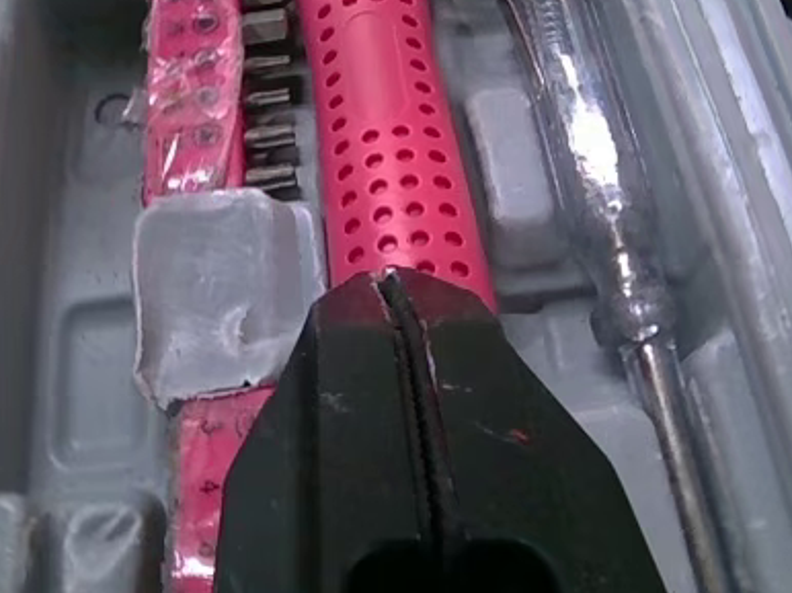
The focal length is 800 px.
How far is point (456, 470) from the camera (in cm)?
6.1
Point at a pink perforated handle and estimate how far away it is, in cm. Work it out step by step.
Location: (384, 128)
Opposite edges: (319, 135), (450, 110)
Span in the image = √((450 − 319)² + (135 − 110)²) = 133 px
Actual span ≈ 2.0 cm
Depth = focal length × actual span / span in the image = 800 × 2.0 / 133 = 12.0 cm
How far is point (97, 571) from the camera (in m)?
0.099
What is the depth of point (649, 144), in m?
0.109
